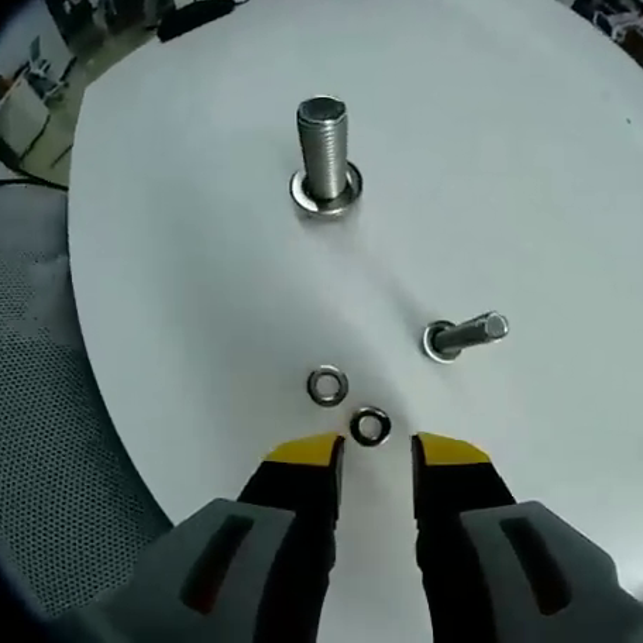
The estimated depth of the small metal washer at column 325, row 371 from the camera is 13.9cm.
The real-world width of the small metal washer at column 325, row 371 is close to 1.9cm.
